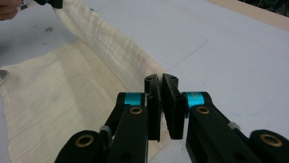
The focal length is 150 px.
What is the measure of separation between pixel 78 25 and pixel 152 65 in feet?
0.519

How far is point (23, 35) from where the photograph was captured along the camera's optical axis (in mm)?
361

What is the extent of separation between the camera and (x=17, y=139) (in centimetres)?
20.3

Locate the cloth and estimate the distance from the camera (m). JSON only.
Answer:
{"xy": [51, 95], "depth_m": 0.241}

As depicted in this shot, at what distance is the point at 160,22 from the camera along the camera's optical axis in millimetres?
321

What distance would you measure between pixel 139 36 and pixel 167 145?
215 millimetres

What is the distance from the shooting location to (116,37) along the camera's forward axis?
0.199 m

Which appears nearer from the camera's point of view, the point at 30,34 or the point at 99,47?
the point at 99,47

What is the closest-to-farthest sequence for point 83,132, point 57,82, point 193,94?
point 83,132 < point 193,94 < point 57,82

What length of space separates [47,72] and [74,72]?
2.17 inches

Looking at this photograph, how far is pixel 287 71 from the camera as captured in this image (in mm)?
213

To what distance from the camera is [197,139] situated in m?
0.066

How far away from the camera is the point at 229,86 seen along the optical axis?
0.212 meters

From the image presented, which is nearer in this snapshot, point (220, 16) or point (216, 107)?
point (216, 107)

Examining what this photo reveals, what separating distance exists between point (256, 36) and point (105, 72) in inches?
10.76

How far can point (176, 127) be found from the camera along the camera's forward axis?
0.081 meters

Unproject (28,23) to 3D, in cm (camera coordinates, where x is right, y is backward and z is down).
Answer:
(-30.7, -39.2, -15.5)

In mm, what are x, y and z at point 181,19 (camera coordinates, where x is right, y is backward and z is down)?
(81, -319, -134)
